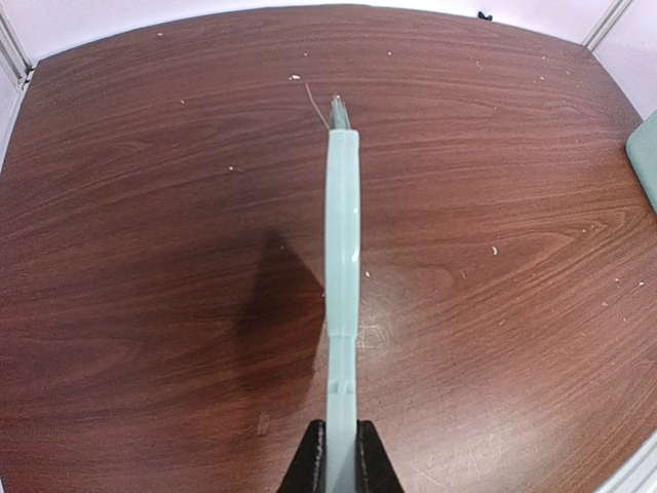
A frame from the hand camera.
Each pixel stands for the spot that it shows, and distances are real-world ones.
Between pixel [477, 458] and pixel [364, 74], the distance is 16 in.
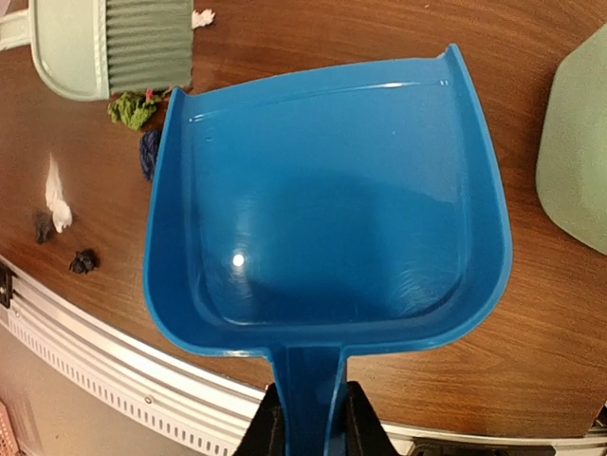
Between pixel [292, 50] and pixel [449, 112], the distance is 8 in.
